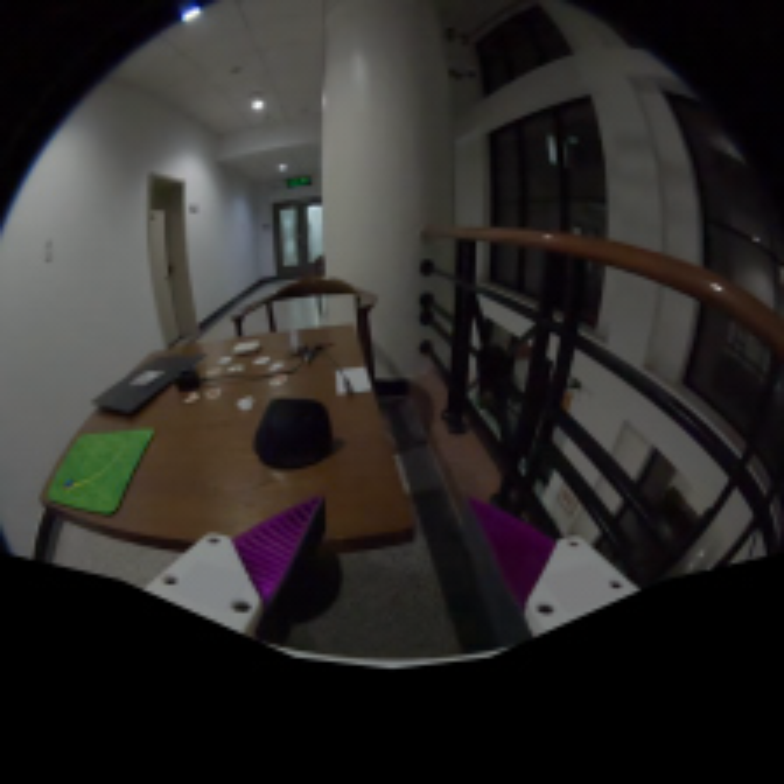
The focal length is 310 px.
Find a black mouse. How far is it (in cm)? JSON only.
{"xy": [292, 432], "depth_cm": 35.8}
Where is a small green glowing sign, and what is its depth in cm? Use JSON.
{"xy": [299, 180], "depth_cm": 526.7}
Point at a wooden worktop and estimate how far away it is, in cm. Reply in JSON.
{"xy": [194, 484], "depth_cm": 32.3}
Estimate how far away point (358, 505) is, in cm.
31.5
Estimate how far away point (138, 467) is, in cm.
33.3
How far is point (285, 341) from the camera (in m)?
0.789
